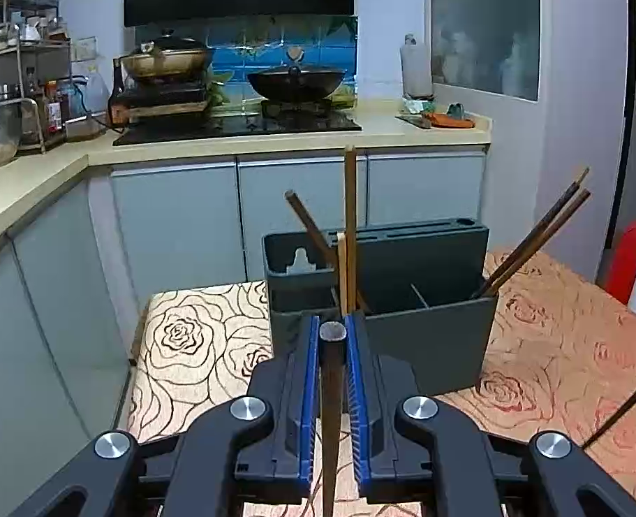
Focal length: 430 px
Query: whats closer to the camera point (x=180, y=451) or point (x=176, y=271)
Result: point (x=180, y=451)
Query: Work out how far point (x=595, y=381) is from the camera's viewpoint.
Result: 40.0 cm
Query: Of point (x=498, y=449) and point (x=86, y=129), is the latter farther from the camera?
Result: yes
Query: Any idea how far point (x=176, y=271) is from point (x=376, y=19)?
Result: 121.0 cm
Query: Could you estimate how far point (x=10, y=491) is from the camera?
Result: 52.5 cm
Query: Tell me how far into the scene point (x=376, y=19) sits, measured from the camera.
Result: 150.4 cm
